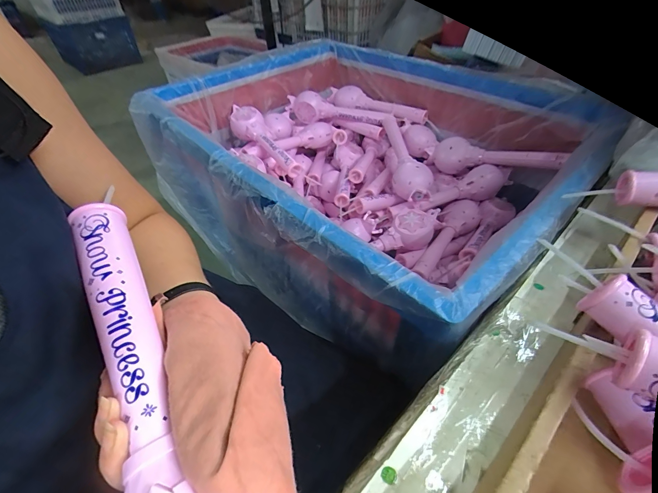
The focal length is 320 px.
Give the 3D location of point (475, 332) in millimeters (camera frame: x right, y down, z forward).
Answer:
(138, 81, 297)

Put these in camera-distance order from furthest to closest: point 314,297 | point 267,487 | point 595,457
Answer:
point 314,297 → point 595,457 → point 267,487

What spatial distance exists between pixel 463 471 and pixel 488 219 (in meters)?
0.612

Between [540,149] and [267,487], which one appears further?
[540,149]

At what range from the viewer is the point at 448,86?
0.700 metres

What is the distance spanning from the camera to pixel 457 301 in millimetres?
291

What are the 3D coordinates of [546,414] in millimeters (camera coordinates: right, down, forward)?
(136, 105, 198)

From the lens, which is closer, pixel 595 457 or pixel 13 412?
pixel 13 412

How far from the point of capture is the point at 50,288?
0.182 metres

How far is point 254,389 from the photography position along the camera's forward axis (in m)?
0.181

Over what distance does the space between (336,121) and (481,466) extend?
2.811ft

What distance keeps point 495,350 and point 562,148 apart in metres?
0.602

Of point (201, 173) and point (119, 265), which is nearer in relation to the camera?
point (119, 265)

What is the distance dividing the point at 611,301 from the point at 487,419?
0.124m

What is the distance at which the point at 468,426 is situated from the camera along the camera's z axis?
0.244 m

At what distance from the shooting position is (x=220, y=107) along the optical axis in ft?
2.680

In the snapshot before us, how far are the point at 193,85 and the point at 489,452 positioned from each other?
860 millimetres

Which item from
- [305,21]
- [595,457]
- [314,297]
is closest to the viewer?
[595,457]

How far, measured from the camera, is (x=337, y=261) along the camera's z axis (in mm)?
347

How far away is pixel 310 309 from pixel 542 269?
327mm

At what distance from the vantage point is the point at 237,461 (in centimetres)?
13.9

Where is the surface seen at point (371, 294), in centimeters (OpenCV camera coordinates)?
(4.4, 5.0, 32.6)

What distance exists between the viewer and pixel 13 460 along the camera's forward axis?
17.7 cm
